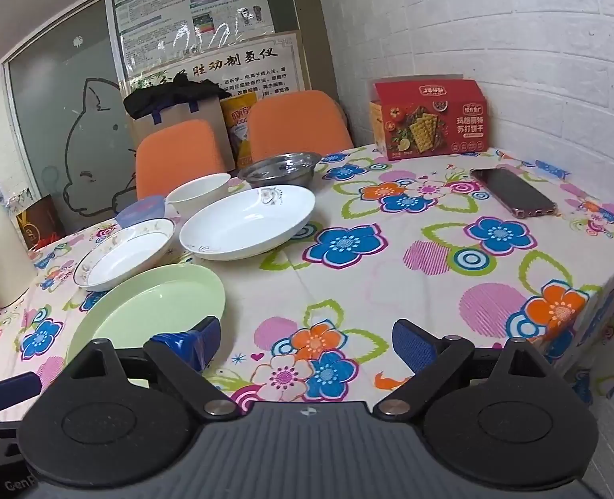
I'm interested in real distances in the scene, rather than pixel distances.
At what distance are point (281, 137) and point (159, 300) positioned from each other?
867 millimetres

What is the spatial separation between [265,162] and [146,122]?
3.194 ft

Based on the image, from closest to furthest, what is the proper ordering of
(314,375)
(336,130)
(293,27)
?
(314,375) → (336,130) → (293,27)

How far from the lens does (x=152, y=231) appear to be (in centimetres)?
43.0

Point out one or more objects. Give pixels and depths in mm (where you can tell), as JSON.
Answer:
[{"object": "white bowl", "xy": [198, 193]}, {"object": "steel bowl", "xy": [280, 169]}, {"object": "phone", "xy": [513, 193], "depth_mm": 330}, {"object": "red cracker box", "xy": [431, 119], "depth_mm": 495}, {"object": "blue bowl", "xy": [141, 211]}, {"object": "pale green plate", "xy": [150, 303], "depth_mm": 291}]

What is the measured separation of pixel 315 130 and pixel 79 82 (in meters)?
1.38

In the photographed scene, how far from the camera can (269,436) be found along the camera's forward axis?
0.05 metres

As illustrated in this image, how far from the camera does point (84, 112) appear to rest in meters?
1.18

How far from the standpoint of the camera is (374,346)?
0.658 feet

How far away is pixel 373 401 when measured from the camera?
16.3 cm

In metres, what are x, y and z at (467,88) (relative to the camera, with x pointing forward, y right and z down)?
(0.472, 0.323, -0.324)

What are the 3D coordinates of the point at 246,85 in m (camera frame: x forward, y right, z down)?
(1.309, -0.307, -0.822)

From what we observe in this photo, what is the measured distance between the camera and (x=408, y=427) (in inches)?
1.94

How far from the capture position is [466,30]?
445mm

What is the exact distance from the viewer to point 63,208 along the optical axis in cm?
138.7

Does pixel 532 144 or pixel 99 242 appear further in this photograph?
pixel 99 242

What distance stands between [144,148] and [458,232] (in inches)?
42.49

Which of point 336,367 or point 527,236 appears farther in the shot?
point 527,236
